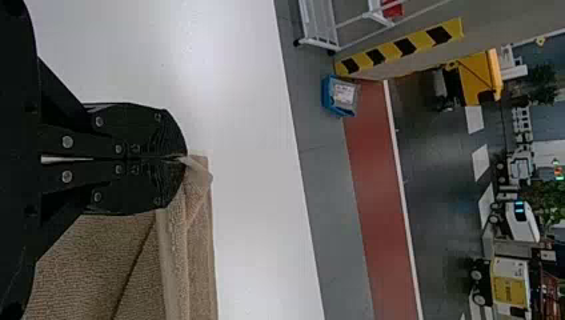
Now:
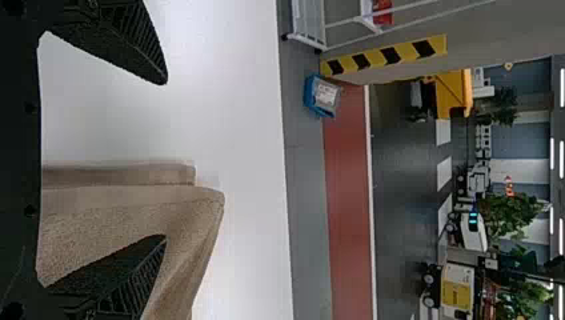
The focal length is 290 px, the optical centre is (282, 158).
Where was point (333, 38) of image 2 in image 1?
[345, 37]
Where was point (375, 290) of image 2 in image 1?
[417, 289]
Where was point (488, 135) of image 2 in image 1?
[526, 117]
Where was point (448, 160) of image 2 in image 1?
[484, 148]
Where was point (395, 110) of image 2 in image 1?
[418, 101]
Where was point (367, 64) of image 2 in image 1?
[382, 58]
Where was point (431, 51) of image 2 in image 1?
[446, 36]
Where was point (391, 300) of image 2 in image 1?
[436, 299]
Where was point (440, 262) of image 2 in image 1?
[487, 256]
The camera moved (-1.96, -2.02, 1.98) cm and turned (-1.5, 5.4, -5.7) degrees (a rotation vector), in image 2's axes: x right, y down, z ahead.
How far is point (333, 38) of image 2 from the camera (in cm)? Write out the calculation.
In image 1: (345, 37)
Lens distortion: small
Without the rotation = (345, 37) rotated by (1.5, -5.4, 5.7) degrees = (329, 36)
Shift in x = 329 - 333 = -4 px, too small to triangulate
Estimated depth ≈ 194.2 cm
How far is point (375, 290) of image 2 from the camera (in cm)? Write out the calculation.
In image 1: (417, 289)
Lens distortion: small
Without the rotation = (417, 289) rotated by (1.5, -5.4, 5.7) degrees = (371, 286)
Shift in x = 371 - 375 = -4 px, too small to triangulate
Estimated depth ≈ 303.0 cm
